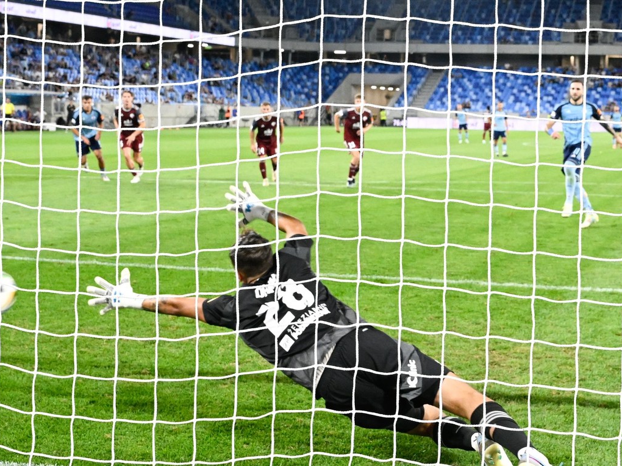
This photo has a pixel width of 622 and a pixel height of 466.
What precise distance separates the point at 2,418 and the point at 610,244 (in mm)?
7384

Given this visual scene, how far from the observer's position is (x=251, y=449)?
4196mm

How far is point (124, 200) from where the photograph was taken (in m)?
13.2

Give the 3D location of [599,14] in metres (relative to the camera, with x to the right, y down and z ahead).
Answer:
(18.31, -13.85, 54.87)

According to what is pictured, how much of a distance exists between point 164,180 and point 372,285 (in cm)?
939

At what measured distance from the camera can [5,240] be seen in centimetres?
970

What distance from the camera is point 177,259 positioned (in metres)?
8.63

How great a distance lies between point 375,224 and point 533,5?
4867 cm

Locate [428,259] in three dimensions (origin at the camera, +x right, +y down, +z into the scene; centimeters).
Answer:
(117, 27, 864)

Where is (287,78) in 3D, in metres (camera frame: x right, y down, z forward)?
(-1.45, -9.53, 52.99)

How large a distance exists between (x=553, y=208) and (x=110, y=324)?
8.60 meters

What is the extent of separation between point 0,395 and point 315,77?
2054 inches

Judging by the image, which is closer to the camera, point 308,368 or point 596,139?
point 308,368

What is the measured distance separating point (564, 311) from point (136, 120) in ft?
33.8

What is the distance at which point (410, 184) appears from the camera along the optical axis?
15568mm

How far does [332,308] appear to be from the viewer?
410cm

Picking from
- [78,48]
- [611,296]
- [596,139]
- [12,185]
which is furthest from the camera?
[78,48]

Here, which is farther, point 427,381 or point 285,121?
point 285,121

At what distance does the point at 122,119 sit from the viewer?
15.6 m

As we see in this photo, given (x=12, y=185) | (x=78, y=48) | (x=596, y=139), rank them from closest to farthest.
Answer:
1. (x=12, y=185)
2. (x=596, y=139)
3. (x=78, y=48)

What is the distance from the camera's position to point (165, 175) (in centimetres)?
1711

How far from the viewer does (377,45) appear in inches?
2251

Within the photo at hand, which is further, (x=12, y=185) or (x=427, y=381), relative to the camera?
(x=12, y=185)
